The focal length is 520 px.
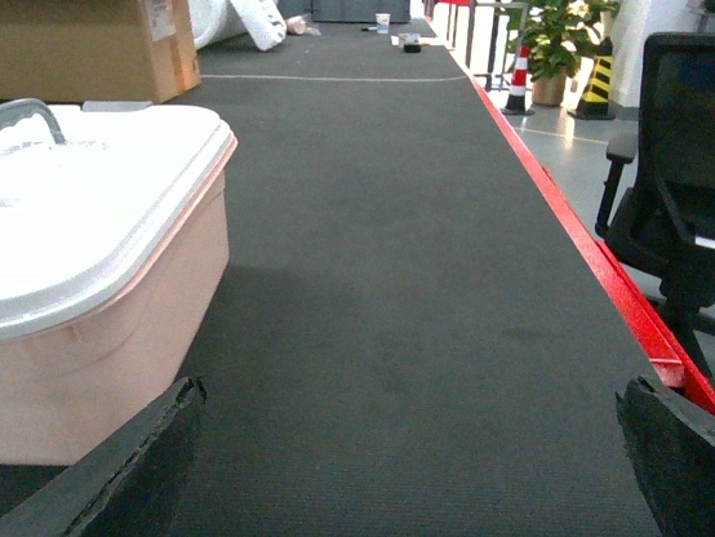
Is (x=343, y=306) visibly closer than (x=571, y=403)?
No

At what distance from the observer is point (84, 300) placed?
0.818 ft

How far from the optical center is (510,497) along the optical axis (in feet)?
1.068

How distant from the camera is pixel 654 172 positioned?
1.348 m

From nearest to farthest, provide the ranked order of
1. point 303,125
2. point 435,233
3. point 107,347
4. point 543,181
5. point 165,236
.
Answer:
point 107,347, point 165,236, point 435,233, point 543,181, point 303,125

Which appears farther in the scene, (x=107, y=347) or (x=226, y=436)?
(x=226, y=436)

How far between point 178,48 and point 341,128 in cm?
53.3

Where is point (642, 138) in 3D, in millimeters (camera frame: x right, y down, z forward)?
(723, -330, 1310)

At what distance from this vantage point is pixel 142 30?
1126 millimetres

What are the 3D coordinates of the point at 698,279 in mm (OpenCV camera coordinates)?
(881, 29, 1321)

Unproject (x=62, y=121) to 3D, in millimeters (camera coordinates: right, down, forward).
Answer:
(-259, -129, 458)

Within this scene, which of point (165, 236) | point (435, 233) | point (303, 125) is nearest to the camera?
point (165, 236)

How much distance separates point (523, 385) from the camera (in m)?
0.408

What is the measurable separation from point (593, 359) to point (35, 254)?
16.15 inches

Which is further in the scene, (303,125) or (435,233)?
(303,125)

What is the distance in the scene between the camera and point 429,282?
0.543 meters

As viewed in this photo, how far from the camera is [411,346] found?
0.450 metres

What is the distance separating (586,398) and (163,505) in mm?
380

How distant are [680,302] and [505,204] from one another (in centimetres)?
94.7

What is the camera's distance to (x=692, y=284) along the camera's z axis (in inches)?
52.58

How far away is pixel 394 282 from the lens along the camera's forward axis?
21.37 inches

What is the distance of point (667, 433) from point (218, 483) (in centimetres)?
30.9

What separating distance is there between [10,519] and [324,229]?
595 millimetres
